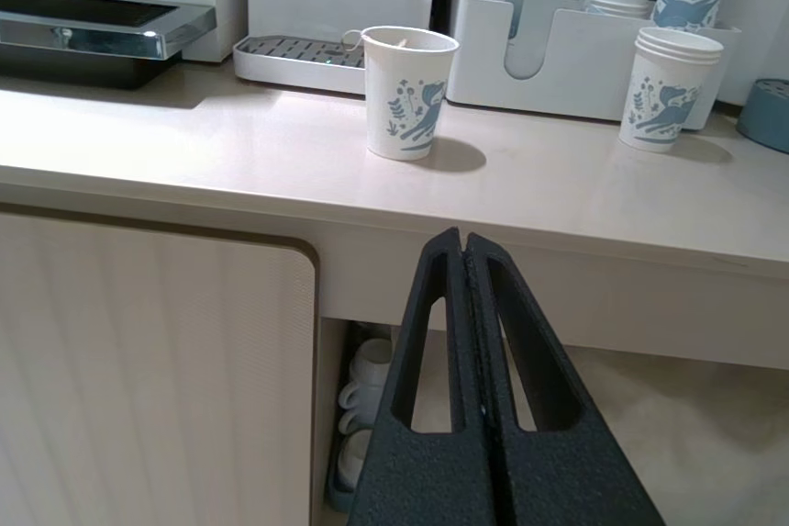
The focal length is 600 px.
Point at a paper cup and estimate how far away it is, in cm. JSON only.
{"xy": [408, 52], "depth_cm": 42.8}
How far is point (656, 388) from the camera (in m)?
0.702
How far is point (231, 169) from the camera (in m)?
0.435
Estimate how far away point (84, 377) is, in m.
0.503
